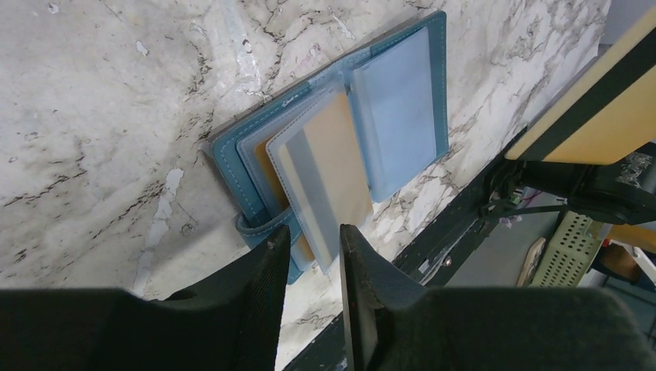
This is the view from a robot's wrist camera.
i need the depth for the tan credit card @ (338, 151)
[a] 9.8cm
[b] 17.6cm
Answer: b
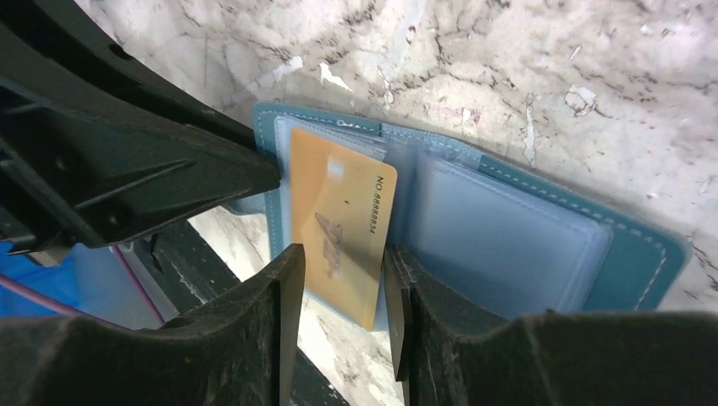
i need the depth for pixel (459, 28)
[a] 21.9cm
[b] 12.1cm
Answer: b
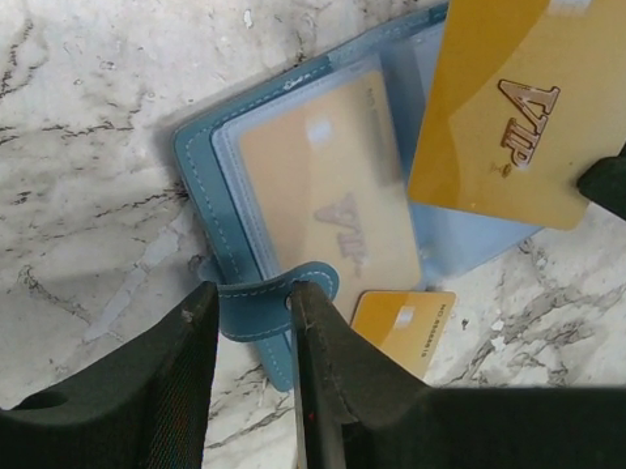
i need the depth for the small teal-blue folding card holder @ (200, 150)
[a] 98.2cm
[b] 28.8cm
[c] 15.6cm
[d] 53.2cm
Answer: c
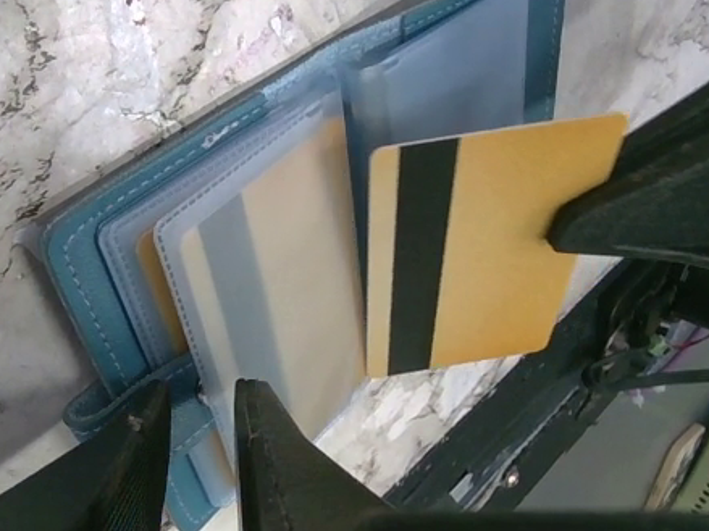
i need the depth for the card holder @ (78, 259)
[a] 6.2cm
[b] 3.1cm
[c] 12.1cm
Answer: c
